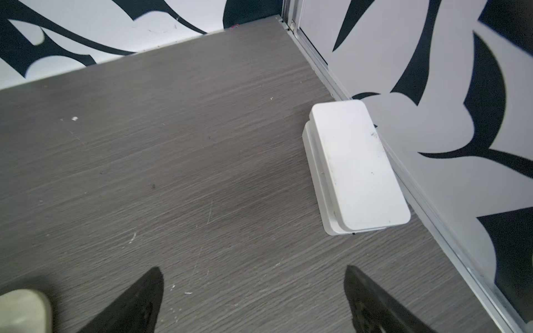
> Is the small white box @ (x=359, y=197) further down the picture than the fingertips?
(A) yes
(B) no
(B) no
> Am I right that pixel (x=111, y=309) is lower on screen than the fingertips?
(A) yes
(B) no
(A) yes
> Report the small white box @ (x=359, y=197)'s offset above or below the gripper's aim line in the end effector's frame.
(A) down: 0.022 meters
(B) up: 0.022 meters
(A) down: 0.022 meters
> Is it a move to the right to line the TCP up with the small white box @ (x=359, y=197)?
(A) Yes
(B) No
(A) Yes
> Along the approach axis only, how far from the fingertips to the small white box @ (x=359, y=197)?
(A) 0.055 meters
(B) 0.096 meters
(B) 0.096 meters
